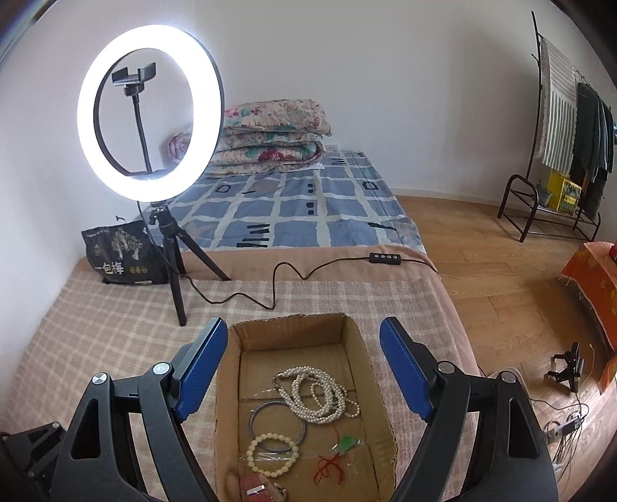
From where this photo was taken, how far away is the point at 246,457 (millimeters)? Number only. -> 202
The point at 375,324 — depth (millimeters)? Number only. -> 361
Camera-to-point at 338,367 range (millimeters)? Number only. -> 300
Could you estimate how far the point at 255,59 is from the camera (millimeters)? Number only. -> 1041
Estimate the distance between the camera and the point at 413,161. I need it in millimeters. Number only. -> 1402
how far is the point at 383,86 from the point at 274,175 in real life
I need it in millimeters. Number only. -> 926
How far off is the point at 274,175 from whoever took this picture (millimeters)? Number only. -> 986
